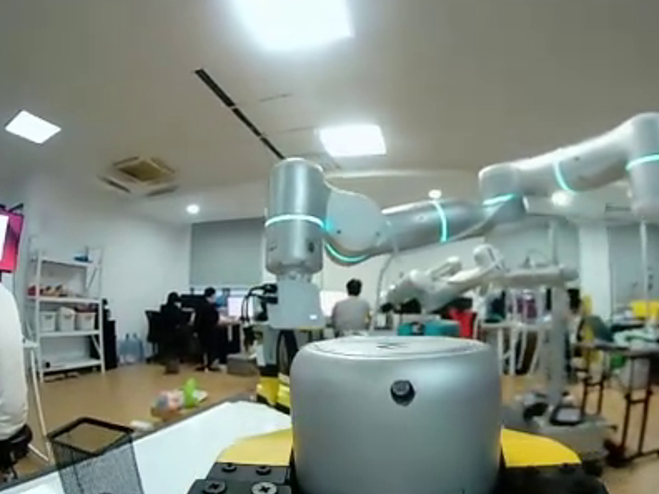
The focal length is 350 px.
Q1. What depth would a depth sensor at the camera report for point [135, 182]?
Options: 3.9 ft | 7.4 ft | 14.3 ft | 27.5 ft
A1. 14.3 ft

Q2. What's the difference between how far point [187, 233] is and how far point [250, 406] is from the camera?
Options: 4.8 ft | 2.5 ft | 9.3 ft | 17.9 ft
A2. 17.9 ft

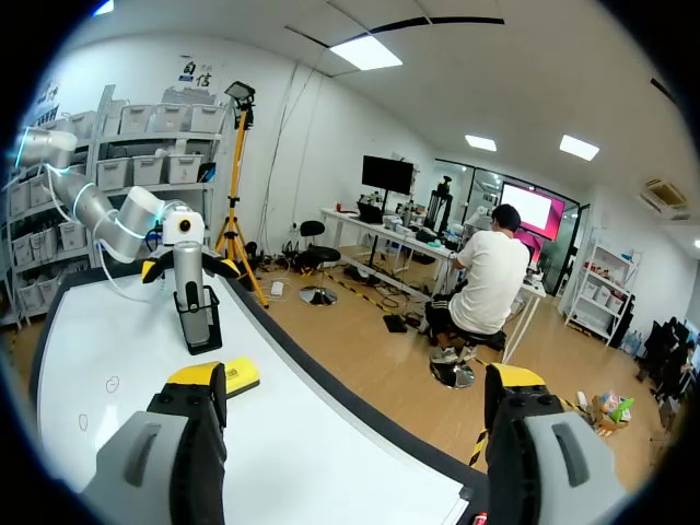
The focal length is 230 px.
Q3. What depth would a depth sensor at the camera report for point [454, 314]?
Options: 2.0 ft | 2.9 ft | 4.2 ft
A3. 4.2 ft

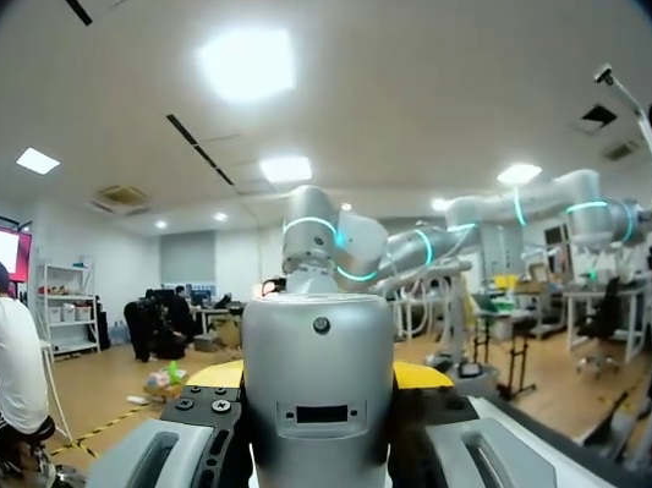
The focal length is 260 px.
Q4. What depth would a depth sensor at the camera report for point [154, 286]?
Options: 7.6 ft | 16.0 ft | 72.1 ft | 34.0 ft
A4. 16.0 ft

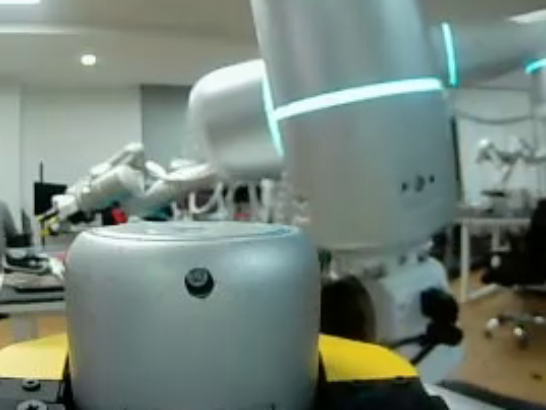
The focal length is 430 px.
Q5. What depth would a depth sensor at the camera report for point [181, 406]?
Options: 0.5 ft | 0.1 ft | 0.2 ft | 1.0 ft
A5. 0.2 ft

